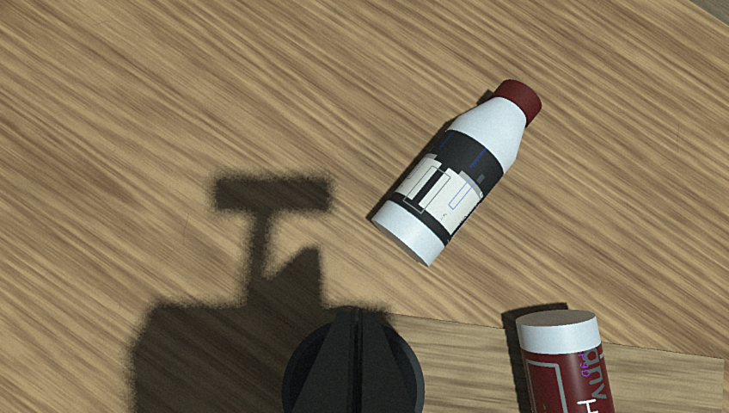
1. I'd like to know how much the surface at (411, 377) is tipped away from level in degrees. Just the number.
69
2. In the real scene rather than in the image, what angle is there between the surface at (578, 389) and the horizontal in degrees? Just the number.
11
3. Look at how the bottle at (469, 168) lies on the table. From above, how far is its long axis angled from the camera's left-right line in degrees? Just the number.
50
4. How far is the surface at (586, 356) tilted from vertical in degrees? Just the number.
80
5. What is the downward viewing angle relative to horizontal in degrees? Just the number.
84
